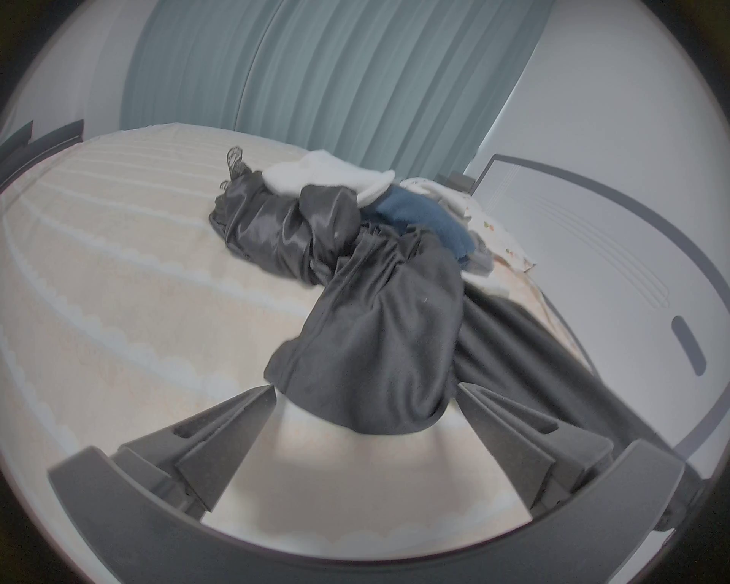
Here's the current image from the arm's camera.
the surface at (270, 245) / the surface at (390, 415) distance = 16.3 cm
depth reading for the surface at (271, 163) = 45.6 cm
distance camera to the surface at (541, 256) = 53.8 cm
depth reading for the surface at (390, 415) = 11.5 cm
d(the surface at (271, 163), the surface at (427, 118)) = 123.2 cm
straight-line distance the surface at (360, 346) to the surface at (541, 256) = 75.7 cm
depth at the surface at (216, 306) = 12.6 cm
